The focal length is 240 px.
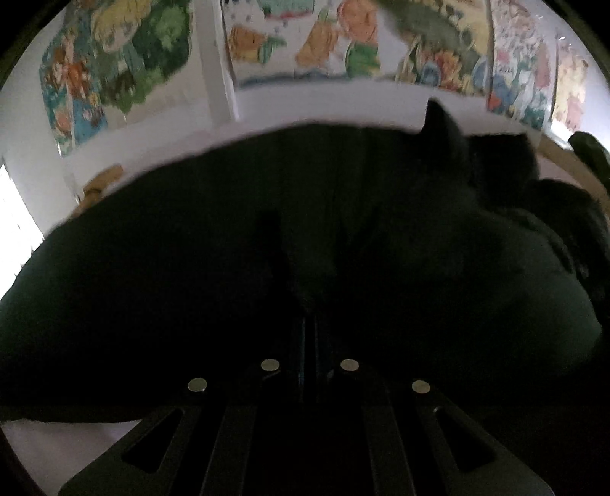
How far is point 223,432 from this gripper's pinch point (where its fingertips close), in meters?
0.08

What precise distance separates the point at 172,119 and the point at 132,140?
0.12m

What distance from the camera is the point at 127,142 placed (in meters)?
0.38

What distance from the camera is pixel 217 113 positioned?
36.5 centimetres

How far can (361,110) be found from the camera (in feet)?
1.21

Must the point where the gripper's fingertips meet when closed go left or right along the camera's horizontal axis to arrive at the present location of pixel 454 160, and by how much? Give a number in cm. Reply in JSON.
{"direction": "right", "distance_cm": 16.8}

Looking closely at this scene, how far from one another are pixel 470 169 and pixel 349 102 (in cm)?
26.4

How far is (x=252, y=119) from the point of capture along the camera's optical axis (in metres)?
0.38

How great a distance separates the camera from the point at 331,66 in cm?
30.7

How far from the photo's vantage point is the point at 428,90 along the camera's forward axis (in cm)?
32.6

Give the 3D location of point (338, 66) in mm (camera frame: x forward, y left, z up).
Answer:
(307, -58, 336)

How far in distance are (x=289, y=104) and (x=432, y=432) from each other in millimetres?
462

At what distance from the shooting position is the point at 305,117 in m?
0.38

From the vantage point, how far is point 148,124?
0.36 meters

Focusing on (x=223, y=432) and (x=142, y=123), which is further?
(x=142, y=123)

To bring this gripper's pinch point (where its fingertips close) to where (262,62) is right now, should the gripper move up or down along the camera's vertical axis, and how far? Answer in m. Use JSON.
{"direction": "up", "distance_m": 0.374}

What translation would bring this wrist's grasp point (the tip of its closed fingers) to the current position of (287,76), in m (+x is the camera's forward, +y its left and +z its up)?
(0.190, 0.031, 0.353)

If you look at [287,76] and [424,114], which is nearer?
[287,76]

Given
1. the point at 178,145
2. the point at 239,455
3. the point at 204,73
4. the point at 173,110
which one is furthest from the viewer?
the point at 178,145

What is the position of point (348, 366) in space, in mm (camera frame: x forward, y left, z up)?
(84, -17, -42)

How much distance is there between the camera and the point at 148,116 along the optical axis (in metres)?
0.35

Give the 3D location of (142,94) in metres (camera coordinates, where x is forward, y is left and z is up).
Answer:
(0.305, 0.337, 0.337)

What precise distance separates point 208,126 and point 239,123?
0.06 m

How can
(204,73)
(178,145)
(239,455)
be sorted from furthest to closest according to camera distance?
(178,145), (204,73), (239,455)

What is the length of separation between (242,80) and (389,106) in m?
0.28

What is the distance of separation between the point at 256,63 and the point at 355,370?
17.75 inches

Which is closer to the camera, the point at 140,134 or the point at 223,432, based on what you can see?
the point at 223,432
